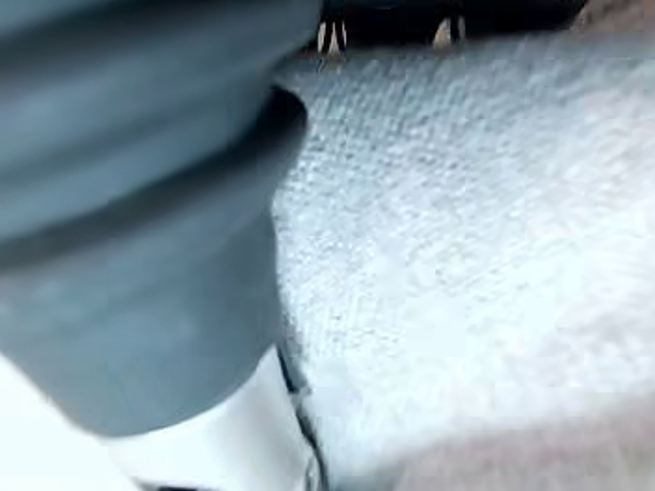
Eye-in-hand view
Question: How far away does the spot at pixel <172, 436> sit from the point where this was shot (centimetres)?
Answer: 8.1 cm

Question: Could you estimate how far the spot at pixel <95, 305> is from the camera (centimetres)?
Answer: 6.0 cm

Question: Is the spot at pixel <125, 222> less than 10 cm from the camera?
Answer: Yes

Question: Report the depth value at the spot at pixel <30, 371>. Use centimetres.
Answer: 6.9 cm

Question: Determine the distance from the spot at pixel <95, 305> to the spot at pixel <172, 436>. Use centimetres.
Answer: 2.9 cm

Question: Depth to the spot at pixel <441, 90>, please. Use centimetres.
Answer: 7.9 cm

